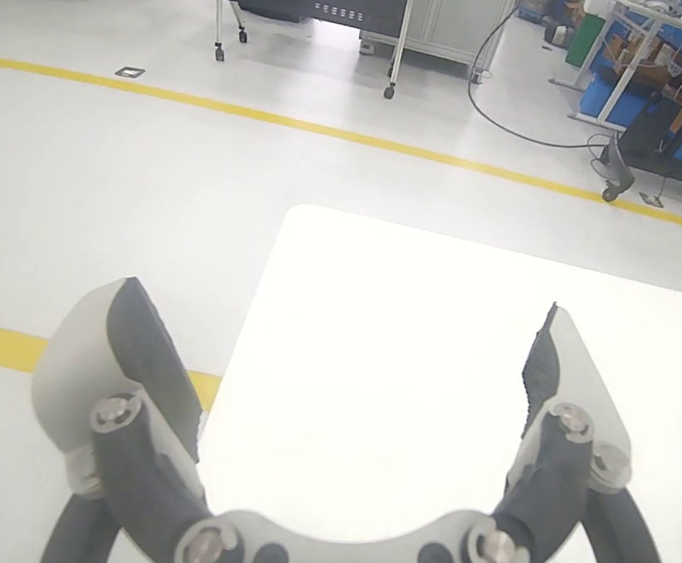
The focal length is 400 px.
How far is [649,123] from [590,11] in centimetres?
221.8

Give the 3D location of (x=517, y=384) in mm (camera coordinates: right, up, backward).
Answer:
(182, -106, -393)

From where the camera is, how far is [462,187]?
6.109ft

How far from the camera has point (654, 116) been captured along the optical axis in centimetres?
189.1

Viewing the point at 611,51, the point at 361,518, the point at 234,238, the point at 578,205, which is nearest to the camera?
the point at 361,518

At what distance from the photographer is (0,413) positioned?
0.929 meters

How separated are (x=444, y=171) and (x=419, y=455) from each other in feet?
5.933

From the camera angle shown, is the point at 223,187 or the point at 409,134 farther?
the point at 409,134

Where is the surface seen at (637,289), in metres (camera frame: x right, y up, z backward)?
(0.418, -0.011, -0.526)

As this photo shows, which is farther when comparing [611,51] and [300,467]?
[611,51]

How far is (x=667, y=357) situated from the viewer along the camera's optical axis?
448 millimetres

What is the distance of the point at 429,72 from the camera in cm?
282.0

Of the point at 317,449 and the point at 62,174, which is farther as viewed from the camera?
the point at 62,174

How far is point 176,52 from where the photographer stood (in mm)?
2443

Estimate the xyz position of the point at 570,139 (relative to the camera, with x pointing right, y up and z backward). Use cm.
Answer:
(146.8, 91.2, -243.4)

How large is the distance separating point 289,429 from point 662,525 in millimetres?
344

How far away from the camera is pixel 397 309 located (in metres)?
0.433

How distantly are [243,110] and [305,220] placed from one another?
181.6 centimetres

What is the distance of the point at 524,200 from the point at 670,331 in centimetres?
153.6

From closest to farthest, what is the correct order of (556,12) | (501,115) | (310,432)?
(310,432)
(501,115)
(556,12)

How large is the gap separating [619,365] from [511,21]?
17.091 ft

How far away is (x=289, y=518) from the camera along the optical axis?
28.5 centimetres

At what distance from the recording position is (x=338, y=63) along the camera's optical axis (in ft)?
8.751
